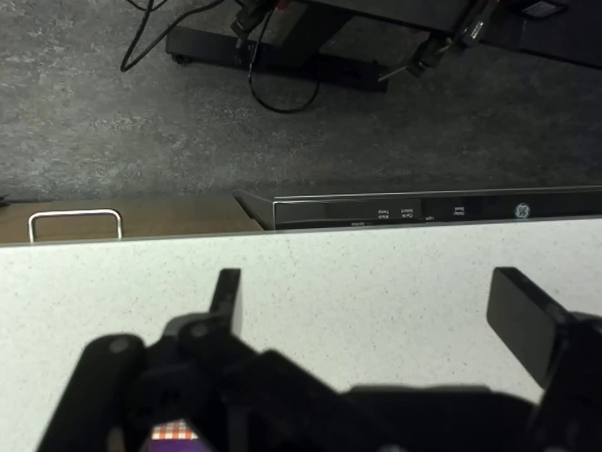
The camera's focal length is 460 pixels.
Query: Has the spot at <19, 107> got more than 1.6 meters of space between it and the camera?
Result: No.
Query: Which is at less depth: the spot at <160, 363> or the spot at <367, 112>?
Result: The spot at <160, 363>.
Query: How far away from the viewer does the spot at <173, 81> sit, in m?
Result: Approximately 1.26 meters.
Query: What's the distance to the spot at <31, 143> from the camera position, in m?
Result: Approximately 1.22 meters.
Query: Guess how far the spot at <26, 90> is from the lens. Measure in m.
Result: Approximately 1.19 meters.
